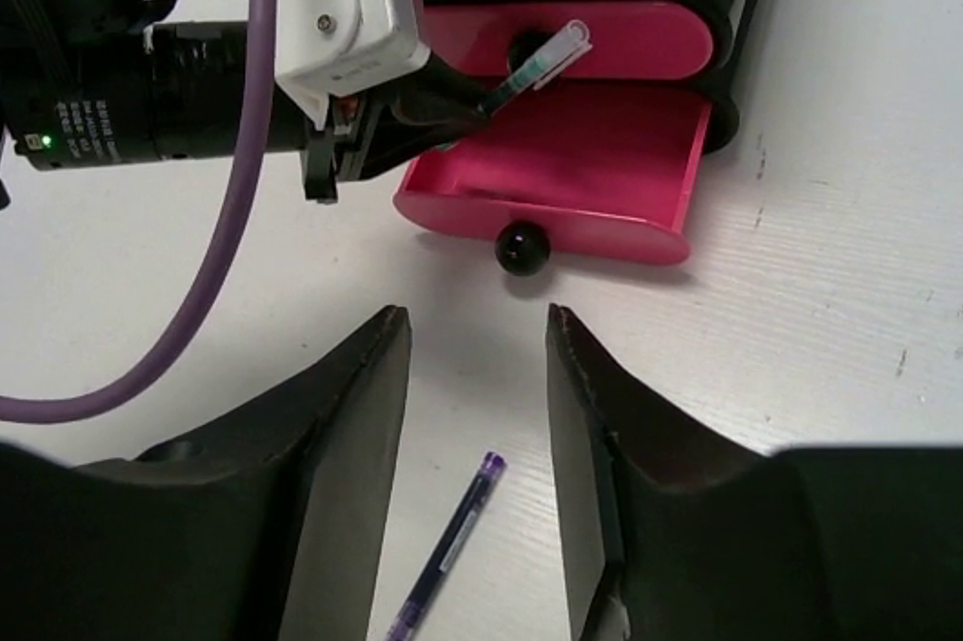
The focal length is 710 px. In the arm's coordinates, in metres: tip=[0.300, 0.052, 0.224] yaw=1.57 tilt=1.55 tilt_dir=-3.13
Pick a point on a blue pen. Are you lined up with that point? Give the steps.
Blue pen: at (438, 556)
Where the gripper would land, going straight down: (633, 565)
Gap right in the picture ≈ -0.090 m
Gap up in the picture ≈ 0.009 m
Picture right, in the arm's axes = (cos(yaw), sin(yaw)) = (cos(1.57), sin(1.57)) = (0.001, 1.000)
Picture up, in the arm's axes = (-sin(yaw), cos(yaw)) = (-1.000, 0.001)
Move = gap right × picture right + gap up × picture up = -0.090 × (0.001, 1.000) + 0.009 × (-1.000, 0.001) = (-0.009, -0.090) m
Goal = tip + move = (0.300, 0.052) + (-0.009, -0.090) = (0.291, -0.038) m
Length of the move = √((-0.009)² + (-0.090)²) = 0.090 m
Lined up (within 0.02 m)? 0.090 ≥ 0.02, so no
